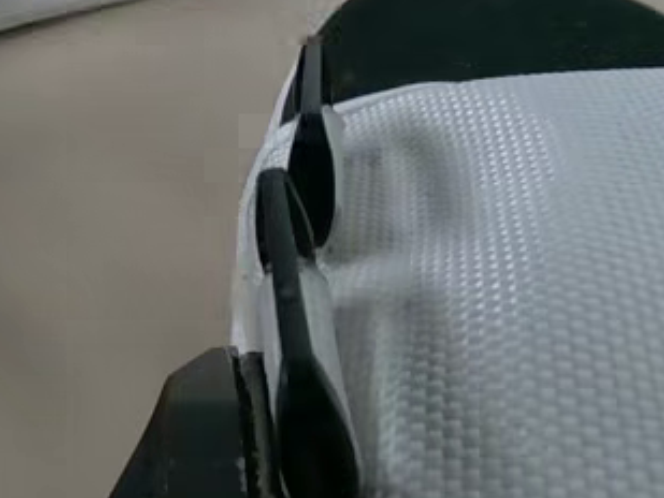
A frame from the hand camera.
<question>Estimate, in the real 3D scene, the distance from the spot at (613,419) to the spot at (372,453). (in centimeters) Just the number.</question>
<answer>1.8</answer>
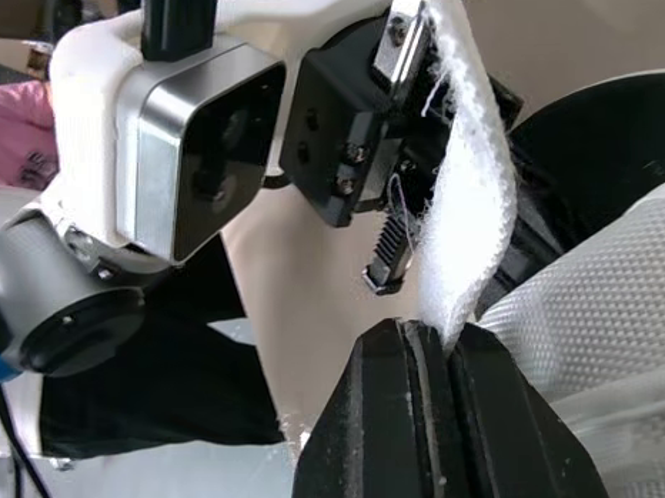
<question>Estimate, in the real 3D scene, the distance from the spot at (560,447) to the spot at (249,290). (in centimeters) Just the number.</question>
<answer>28.0</answer>
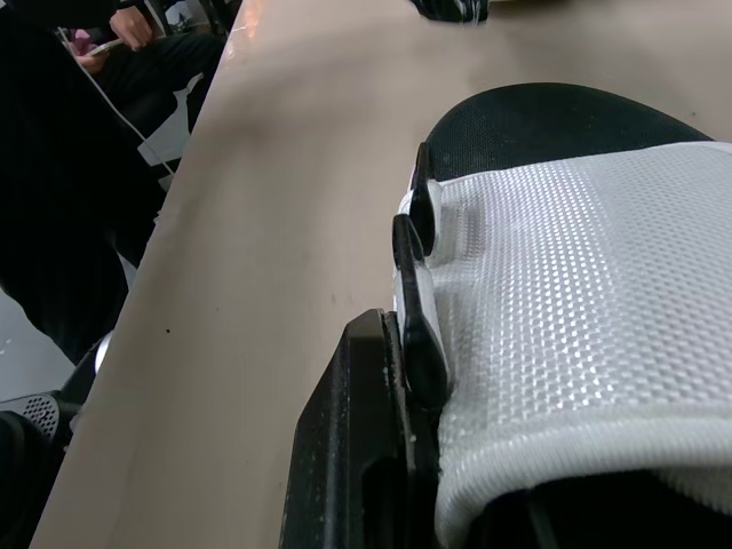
<question>Estimate, in the real 3D scene, the distance from the spot at (673,302) to the spot at (326,415). (in centimeters) Just the number.</question>
<answer>5.1</answer>
